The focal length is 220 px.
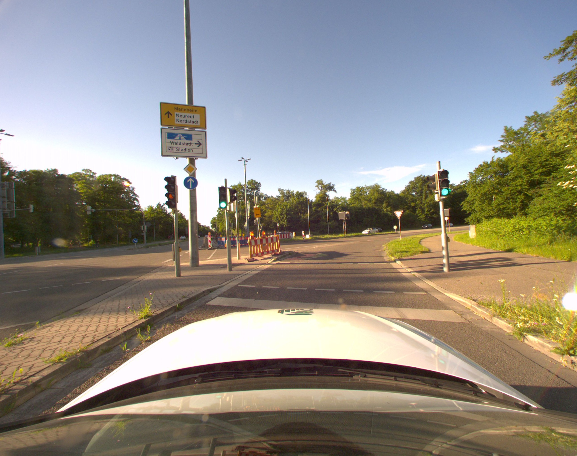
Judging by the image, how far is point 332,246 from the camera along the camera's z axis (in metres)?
17.3

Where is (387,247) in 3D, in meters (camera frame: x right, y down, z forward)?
(6.43, 1.39, 14.63)

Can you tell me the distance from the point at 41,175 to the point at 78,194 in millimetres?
6111

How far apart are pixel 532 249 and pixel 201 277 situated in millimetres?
12335

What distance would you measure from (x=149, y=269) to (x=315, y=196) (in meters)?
63.7

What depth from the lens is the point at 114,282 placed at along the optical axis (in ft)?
23.2

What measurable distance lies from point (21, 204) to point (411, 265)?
197 ft

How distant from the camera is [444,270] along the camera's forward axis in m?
6.88

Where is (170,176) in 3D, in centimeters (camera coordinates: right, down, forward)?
(-415, -170, 734)

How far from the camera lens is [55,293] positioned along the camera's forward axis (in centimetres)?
585

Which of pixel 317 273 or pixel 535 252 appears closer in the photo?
pixel 317 273

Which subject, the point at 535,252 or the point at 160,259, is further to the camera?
the point at 160,259

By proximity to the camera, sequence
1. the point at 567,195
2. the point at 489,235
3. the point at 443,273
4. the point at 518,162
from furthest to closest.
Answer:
the point at 518,162 > the point at 489,235 > the point at 567,195 > the point at 443,273

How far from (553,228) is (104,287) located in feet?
57.1

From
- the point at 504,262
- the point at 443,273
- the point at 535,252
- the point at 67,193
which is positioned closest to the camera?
the point at 443,273

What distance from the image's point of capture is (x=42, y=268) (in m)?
11.4

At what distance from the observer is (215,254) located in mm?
14972

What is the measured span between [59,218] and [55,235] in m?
3.79

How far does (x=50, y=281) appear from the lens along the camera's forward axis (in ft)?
25.6

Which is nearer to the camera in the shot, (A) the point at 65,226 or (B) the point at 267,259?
(B) the point at 267,259

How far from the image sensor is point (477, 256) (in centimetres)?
871

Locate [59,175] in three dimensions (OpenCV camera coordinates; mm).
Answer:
(-50332, -10993, 46723)

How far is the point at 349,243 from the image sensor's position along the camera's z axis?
20.2 meters
